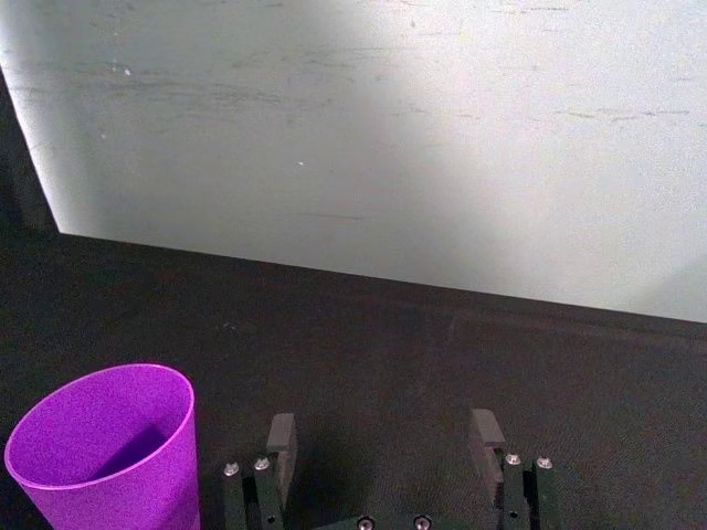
lens-to-spot at (196, 304) distance: 402 mm
3D distance between the spot at (76, 112) and the spot at (294, 401): 805 mm
depth to the spot at (76, 112): 817 mm
